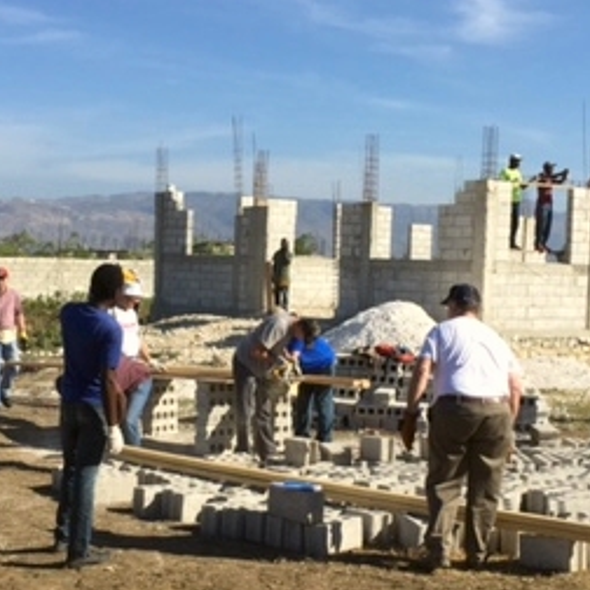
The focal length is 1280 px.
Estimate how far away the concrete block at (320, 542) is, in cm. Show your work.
Edge pixels: (303, 539), (341, 539)
True span ≈ 23.5 cm
Apparent span = 341 - 303 = 38 px
Distance from the camera = focal length · true span / apparent span = 1280 · 23.5 / 38 = 791.6 cm
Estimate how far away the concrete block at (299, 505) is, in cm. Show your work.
Edge pixels: (266, 501), (324, 501)
True span ≈ 37.0 cm
Apparent span = 324 - 266 = 58 px
Distance from the camera = focal length · true span / apparent span = 1280 · 37.0 / 58 = 816.6 cm
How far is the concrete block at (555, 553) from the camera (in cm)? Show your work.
Edge pixels: (518, 550), (583, 559)
True span ≈ 39.6 cm
Apparent span = √((583 - 518)² + (559 - 550)²) = 66 px
Distance from the camera = focal length · true span / apparent span = 1280 · 39.6 / 66 = 768.0 cm
